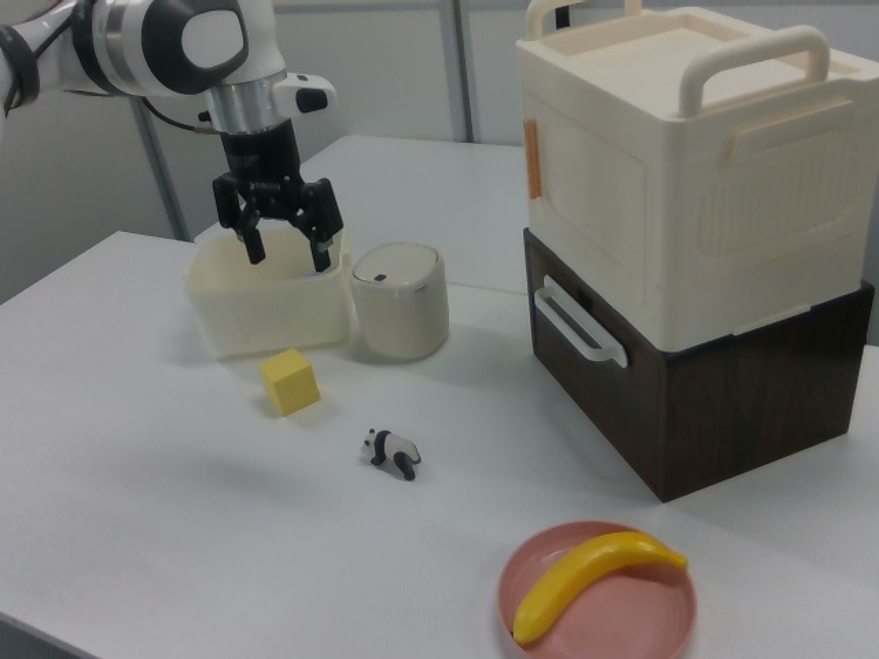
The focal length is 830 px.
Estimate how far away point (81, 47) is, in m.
0.74
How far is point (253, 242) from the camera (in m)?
0.95
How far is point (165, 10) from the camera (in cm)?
70.1
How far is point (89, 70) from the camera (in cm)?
75.1
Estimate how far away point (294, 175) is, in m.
0.88
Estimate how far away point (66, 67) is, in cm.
75.6
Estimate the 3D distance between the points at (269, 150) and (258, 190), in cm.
6.3
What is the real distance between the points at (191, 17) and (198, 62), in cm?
3.7
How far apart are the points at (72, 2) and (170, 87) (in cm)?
12.8
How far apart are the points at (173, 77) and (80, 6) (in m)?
0.12
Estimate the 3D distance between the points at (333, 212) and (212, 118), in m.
0.15
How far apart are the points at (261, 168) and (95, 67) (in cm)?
18.0
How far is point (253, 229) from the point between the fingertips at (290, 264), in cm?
5.8
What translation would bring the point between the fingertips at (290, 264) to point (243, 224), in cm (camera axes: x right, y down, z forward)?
-4.9, -4.3, -1.7
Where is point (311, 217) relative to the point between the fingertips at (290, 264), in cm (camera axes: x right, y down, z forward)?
3.1, -4.7, -4.6
